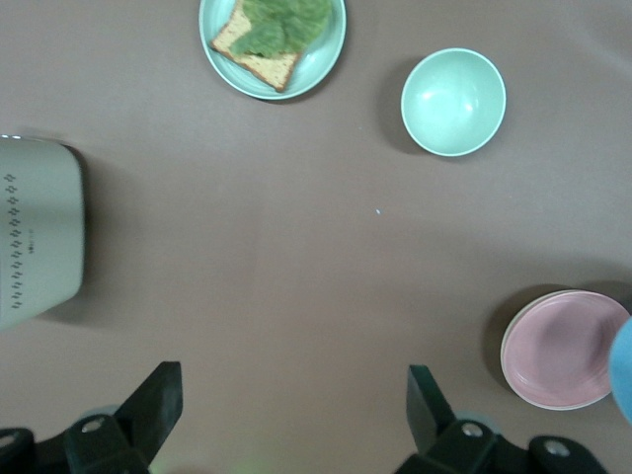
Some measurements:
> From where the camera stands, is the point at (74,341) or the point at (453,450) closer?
The point at (453,450)
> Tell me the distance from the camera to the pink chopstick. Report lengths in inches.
Pink chopstick not visible
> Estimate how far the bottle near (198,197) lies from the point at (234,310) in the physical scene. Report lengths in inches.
Not in frame
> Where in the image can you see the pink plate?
(562,348)
